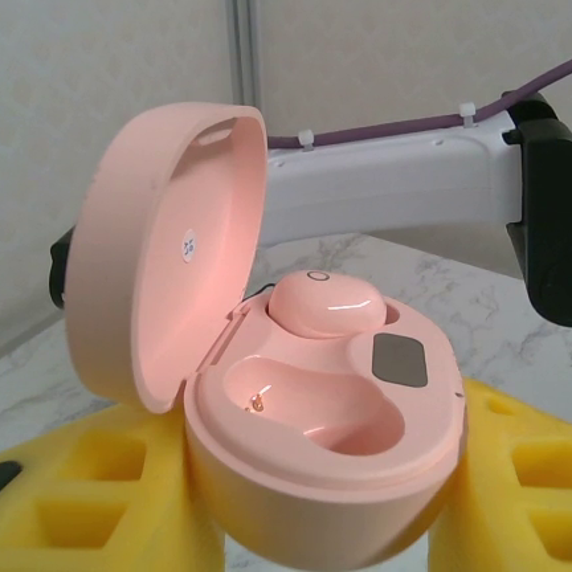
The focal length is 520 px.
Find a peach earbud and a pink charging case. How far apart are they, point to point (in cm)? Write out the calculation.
Peach earbud: at (314, 303), depth: about 8.8 cm
Pink charging case: at (379, 400), depth: about 7.1 cm
Gap across the image: about 1.5 cm
Depth gap = 8.8 - 7.1 = 1.7 cm
Straight-line distance = sqrt(gap across the image^2 + depth gap^2) = sqrt(1.5^2 + 1.7^2) = 2.3 cm
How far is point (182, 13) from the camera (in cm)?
71.7
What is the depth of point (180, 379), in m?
0.072
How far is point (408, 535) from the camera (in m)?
0.062
